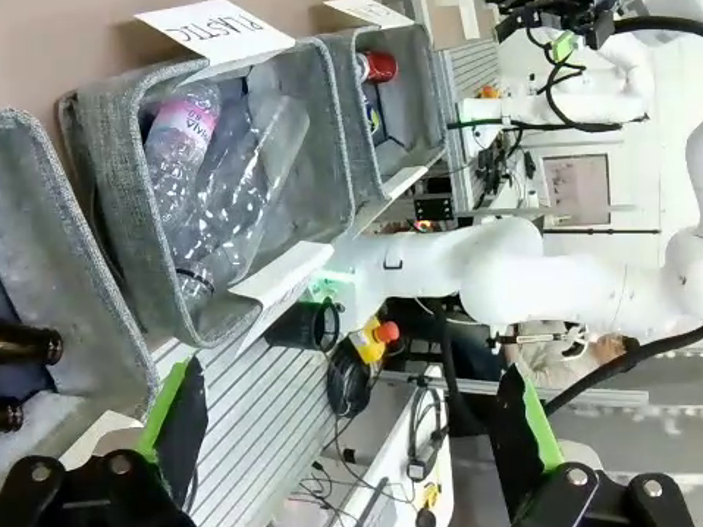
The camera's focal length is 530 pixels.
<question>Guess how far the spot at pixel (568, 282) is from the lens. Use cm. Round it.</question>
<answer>approximately 71 cm</answer>
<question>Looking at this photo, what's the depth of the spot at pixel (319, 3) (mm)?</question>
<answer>approximately 695 mm</answer>
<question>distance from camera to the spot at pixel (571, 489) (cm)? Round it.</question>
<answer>approximately 9 cm</answer>
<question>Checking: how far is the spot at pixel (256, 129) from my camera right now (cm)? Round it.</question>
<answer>approximately 51 cm</answer>
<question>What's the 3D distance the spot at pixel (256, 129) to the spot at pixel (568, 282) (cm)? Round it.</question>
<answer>approximately 47 cm</answer>
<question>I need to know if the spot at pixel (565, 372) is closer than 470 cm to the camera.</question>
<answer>yes</answer>
